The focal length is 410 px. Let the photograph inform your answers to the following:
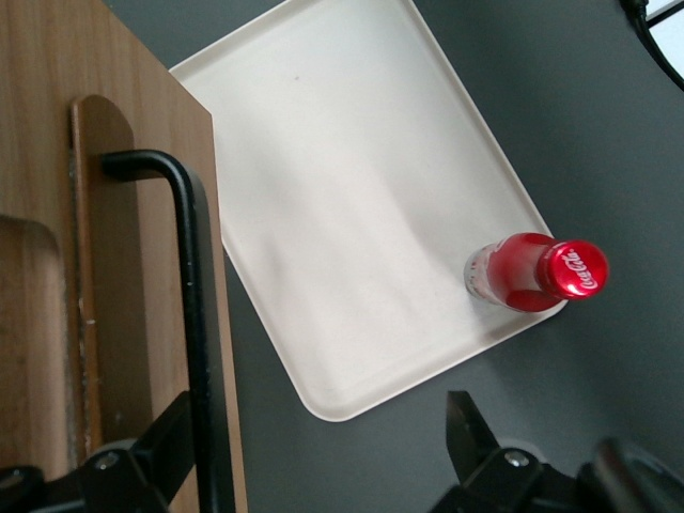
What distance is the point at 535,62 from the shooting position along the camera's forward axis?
383 millimetres

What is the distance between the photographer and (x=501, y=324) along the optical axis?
1.227 feet

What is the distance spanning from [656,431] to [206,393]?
0.401 m

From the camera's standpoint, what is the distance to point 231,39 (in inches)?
16.37

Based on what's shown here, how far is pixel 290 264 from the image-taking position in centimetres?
39.9

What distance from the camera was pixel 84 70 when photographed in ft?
0.486

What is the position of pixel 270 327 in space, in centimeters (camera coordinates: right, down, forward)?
(-7.3, 6.8, 39.8)

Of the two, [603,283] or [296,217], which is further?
[296,217]

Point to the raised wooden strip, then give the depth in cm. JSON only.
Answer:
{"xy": [103, 267], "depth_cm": 13.9}

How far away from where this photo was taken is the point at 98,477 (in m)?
0.089

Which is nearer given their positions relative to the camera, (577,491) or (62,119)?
(577,491)

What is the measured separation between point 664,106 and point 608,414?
0.919ft

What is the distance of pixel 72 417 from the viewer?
123mm

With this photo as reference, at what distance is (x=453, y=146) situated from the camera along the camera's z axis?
388 millimetres

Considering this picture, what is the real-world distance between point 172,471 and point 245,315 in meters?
0.291

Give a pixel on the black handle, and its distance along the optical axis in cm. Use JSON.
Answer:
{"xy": [191, 267], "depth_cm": 13.1}

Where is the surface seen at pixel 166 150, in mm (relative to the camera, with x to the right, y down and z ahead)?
(-88, -52, 200)

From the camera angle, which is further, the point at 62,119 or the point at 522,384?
the point at 522,384

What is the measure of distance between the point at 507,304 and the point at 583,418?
0.184 metres
